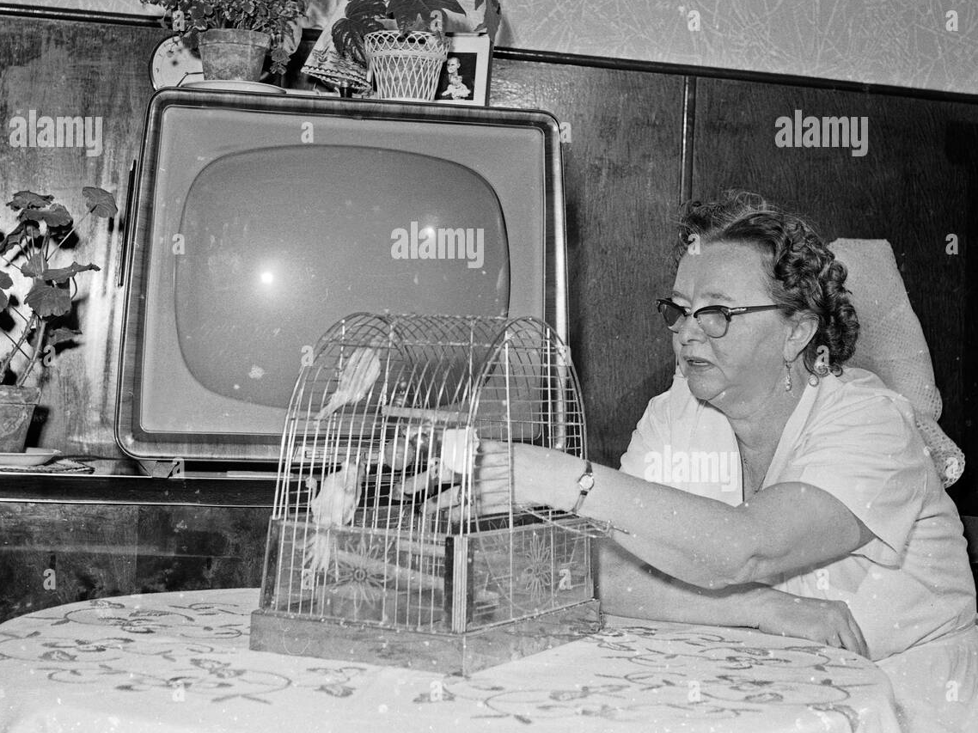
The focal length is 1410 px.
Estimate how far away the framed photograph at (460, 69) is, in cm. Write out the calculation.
Endpoints: (464, 33), (464, 104)
Physical size ≈ 13.8 cm
Apparent size = 104 − 33 = 71 px
Depth = focal length × physical size / apparent size = 1410 × 13.8 / 71 = 274.1 cm
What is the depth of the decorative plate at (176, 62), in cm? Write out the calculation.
Endpoints: (149, 73), (200, 60)
Physical size ≈ 10.6 cm
Apparent size = √((200 − 149)² + (73 − 60)²) = 53 px
Depth = focal length × physical size / apparent size = 1410 × 10.6 / 53 = 282.0 cm
